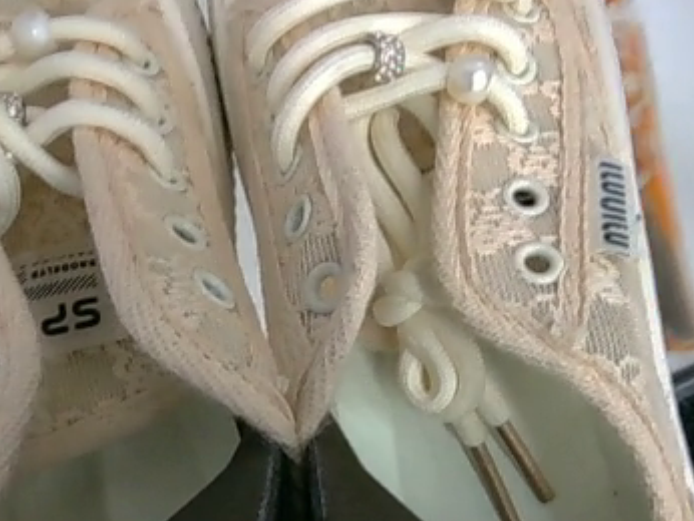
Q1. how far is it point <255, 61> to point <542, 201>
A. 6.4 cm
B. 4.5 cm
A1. A. 6.4 cm

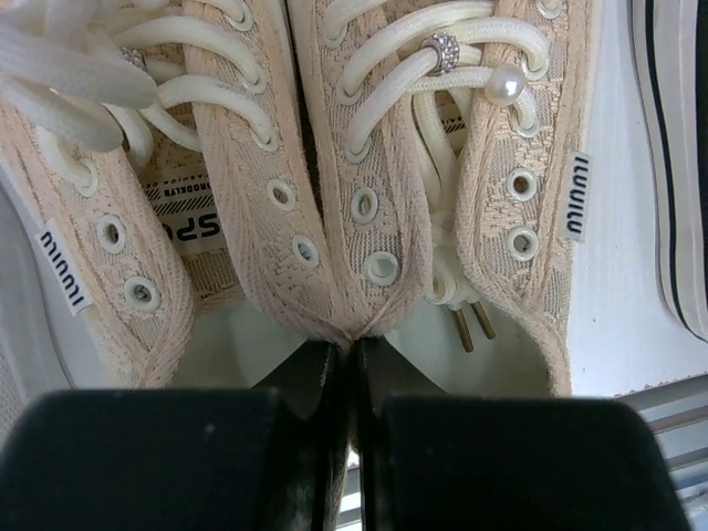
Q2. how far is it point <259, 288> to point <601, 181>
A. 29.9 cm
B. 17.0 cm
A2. B. 17.0 cm

